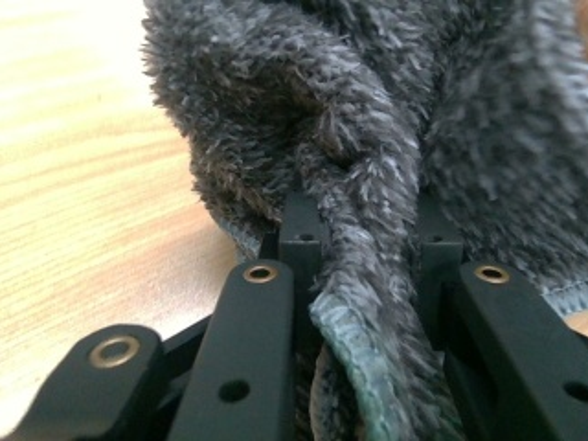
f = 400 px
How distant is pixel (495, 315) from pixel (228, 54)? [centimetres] 8.1 centimetres
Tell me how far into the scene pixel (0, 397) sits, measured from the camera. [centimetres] 14.2 centimetres
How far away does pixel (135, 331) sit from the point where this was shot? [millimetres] 67 millimetres
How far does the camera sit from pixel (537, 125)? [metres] 0.085 metres
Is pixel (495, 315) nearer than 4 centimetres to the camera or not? Nope
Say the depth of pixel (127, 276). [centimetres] 16.5 centimetres
